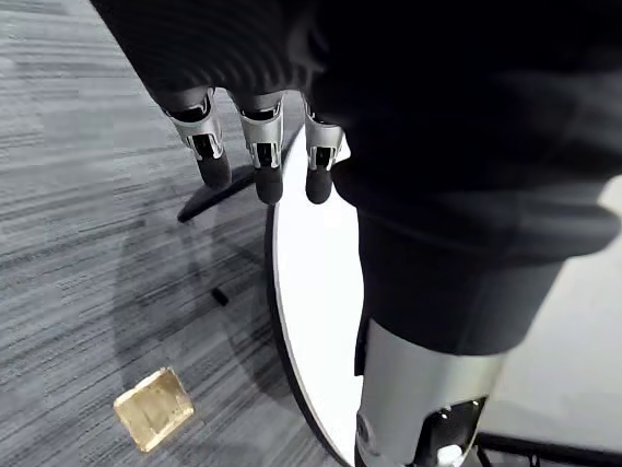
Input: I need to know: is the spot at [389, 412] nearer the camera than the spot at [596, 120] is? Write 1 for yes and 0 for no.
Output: 0
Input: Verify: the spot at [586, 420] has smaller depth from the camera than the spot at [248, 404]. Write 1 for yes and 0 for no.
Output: 0
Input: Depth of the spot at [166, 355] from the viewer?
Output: Roughly 65.7 cm.
